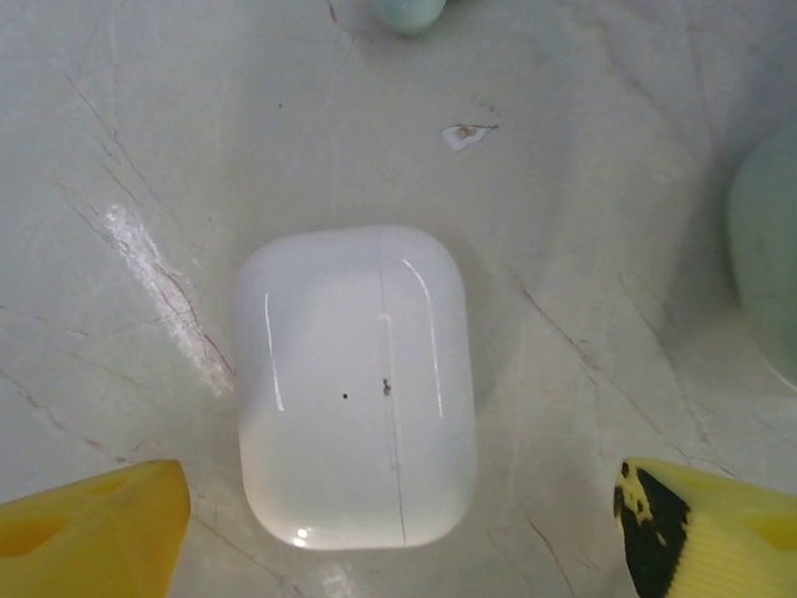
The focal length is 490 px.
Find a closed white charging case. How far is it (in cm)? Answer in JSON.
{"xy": [355, 386], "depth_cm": 8.5}
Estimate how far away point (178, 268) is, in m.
0.11
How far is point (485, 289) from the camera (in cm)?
10.4
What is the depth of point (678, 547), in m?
0.07
